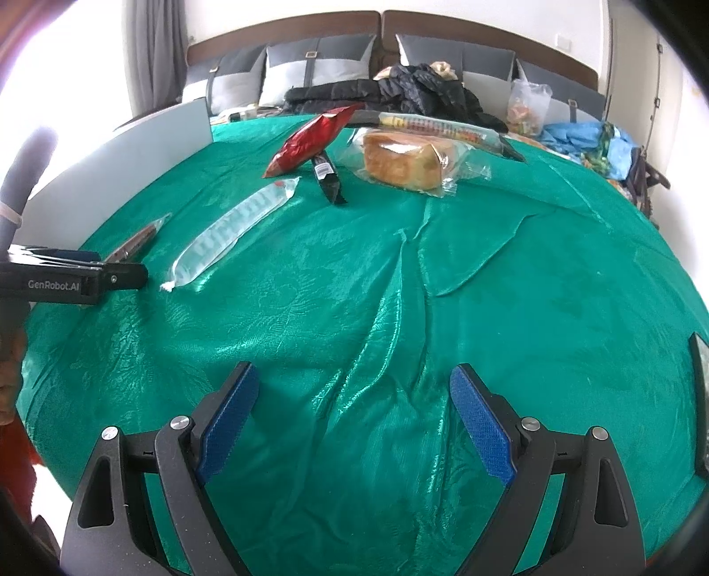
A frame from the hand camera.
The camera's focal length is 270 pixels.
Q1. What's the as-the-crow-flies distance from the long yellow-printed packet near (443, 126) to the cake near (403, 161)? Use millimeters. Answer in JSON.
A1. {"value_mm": 67}

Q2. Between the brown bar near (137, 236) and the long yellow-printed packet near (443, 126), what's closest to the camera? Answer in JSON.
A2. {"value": "brown bar"}

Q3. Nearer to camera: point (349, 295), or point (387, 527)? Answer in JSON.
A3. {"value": "point (387, 527)"}

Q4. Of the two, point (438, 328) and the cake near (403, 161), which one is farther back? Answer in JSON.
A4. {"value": "cake near (403, 161)"}

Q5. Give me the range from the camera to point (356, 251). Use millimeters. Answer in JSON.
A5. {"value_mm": 178}

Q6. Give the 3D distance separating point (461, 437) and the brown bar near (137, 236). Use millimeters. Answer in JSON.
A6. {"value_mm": 277}

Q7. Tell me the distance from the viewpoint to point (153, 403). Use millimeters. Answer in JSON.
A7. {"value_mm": 102}

